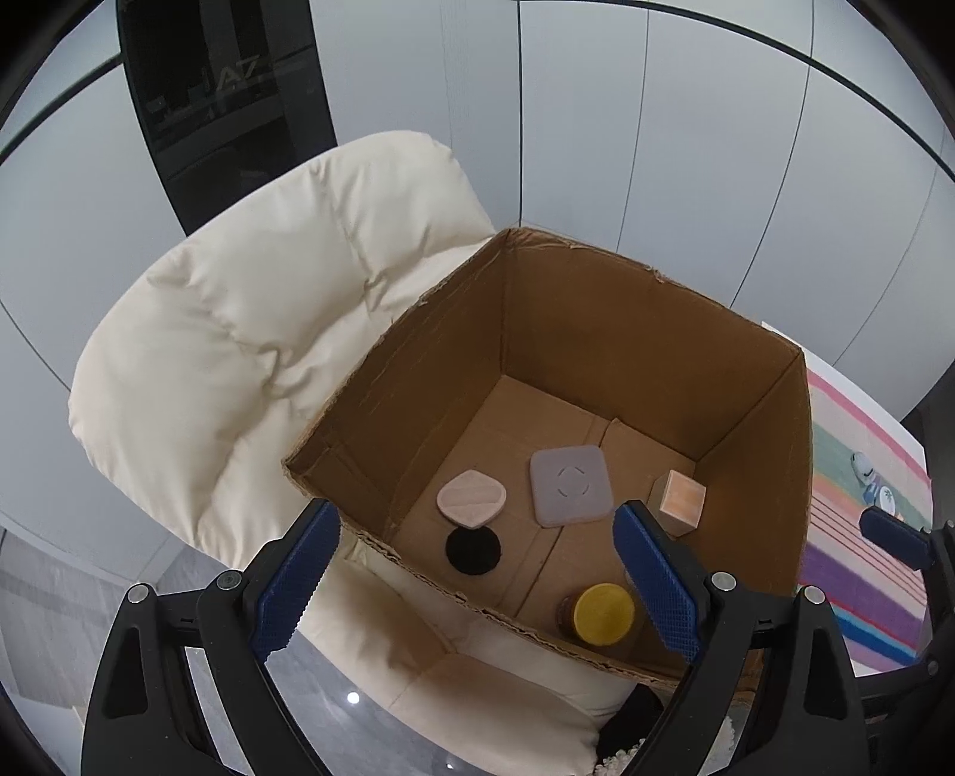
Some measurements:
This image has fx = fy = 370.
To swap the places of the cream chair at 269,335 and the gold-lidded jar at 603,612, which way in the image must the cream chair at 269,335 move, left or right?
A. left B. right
B
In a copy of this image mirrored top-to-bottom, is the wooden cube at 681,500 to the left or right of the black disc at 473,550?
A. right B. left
A
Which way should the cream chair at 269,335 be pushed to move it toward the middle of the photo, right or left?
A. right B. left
A
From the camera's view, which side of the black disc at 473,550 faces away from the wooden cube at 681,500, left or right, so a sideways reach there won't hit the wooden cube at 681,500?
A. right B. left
B
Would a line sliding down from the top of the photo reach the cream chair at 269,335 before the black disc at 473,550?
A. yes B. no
A
